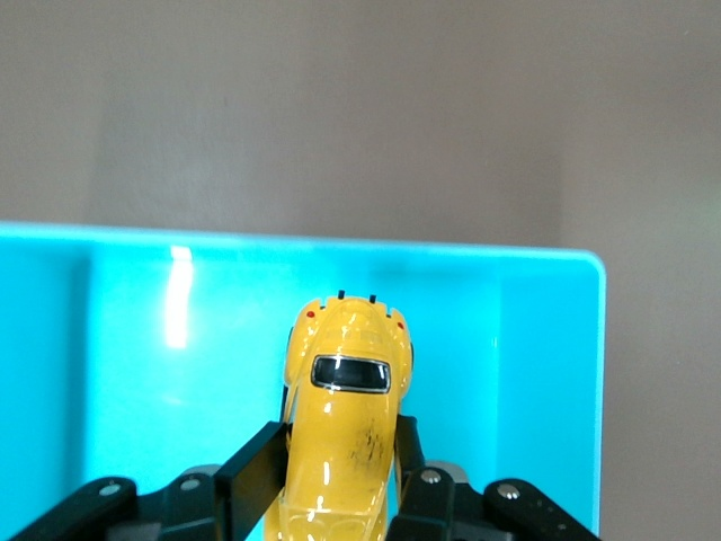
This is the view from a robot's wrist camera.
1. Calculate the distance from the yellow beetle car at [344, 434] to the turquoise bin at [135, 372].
20.4 centimeters
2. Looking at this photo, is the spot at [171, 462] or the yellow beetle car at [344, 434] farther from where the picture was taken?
the spot at [171, 462]
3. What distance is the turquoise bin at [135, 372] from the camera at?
28.4 centimeters
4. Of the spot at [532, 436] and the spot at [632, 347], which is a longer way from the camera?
the spot at [632, 347]
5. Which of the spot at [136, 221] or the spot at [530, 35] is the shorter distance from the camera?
the spot at [136, 221]
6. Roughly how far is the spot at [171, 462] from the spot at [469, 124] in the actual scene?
31.8 centimeters
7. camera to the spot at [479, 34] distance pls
33.0 centimeters
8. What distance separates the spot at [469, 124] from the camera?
32.8 centimeters
